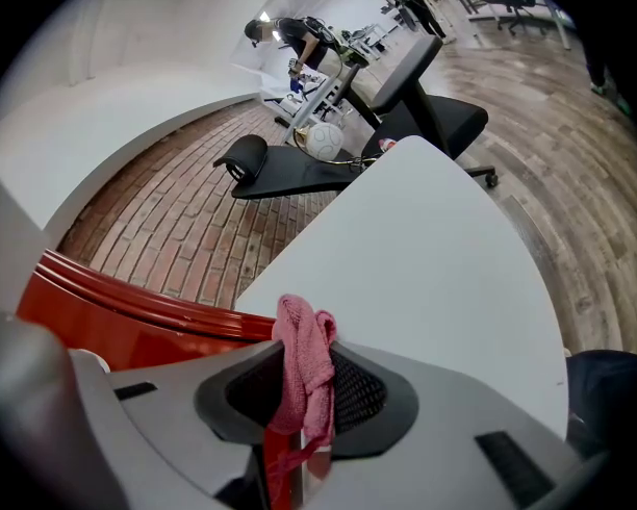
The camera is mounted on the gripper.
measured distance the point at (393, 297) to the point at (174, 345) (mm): 151
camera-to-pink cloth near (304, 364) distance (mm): 83
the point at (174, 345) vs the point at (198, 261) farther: point at (198, 261)
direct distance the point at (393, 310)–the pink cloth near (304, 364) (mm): 64
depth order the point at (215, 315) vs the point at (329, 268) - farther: point at (329, 268)
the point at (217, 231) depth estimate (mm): 570
